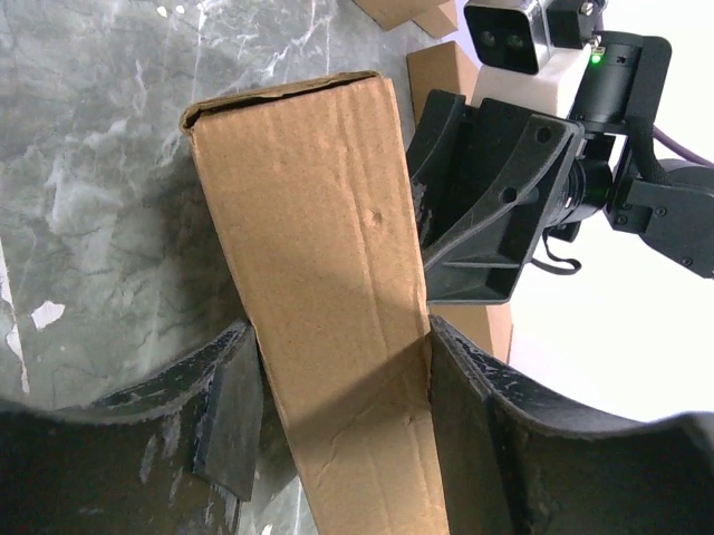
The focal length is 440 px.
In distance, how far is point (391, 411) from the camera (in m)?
0.142

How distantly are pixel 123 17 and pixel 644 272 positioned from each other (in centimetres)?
66.7

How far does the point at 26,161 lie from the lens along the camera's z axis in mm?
120

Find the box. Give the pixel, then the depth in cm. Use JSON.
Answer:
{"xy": [324, 222], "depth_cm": 11.9}

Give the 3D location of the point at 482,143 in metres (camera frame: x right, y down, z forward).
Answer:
(0.073, -0.074, 0.252)

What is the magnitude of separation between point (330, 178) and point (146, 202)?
0.258 ft

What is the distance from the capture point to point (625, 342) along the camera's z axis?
62.3 cm

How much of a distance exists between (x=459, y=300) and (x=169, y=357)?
0.455 ft

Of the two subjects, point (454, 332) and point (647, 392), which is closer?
point (454, 332)

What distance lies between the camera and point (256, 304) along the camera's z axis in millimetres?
125

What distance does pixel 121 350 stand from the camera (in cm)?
14.1

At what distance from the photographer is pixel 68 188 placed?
0.425 feet

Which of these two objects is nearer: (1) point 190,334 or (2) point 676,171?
(1) point 190,334

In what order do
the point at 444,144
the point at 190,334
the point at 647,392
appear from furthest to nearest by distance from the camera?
the point at 647,392 > the point at 444,144 > the point at 190,334

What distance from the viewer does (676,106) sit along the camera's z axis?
0.563 meters

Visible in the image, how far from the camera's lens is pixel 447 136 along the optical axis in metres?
0.254

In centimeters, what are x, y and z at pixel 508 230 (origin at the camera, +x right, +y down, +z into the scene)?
(7.8, -2.1, 22.3)

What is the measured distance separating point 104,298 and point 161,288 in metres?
0.022
